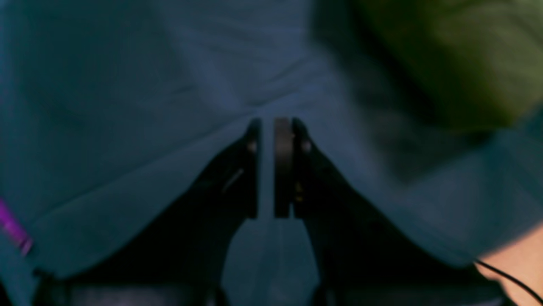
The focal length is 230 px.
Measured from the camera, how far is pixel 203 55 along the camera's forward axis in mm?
178

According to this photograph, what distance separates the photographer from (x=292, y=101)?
17.2 cm

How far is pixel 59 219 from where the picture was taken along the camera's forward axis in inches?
8.37

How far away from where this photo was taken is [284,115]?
0.570 ft

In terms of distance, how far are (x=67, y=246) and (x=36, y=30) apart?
7.68 inches

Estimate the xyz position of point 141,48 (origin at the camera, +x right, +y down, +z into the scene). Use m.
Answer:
(-0.108, -0.086, 0.184)

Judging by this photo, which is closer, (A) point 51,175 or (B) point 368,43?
(B) point 368,43

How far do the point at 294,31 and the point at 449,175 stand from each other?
0.495 ft

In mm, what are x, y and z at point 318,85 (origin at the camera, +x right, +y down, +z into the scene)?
(31, -51, 168)

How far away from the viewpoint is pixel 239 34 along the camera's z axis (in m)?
0.172

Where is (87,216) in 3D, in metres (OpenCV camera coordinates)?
(-0.172, 0.056, 0.208)

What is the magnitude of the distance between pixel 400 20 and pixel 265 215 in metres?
0.162

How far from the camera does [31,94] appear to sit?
20.3cm

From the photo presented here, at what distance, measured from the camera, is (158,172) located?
19.4 cm

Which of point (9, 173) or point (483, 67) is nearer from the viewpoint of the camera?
point (483, 67)

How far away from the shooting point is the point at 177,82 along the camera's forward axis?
0.601 ft

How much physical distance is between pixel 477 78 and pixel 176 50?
0.204 metres

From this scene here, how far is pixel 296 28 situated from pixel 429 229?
0.572ft

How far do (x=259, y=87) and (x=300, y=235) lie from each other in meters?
0.119

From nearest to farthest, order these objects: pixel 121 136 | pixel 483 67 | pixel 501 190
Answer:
pixel 483 67
pixel 501 190
pixel 121 136

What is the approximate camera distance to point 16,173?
0.214 m

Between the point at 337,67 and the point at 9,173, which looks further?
the point at 9,173

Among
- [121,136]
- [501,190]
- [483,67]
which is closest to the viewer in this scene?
[483,67]
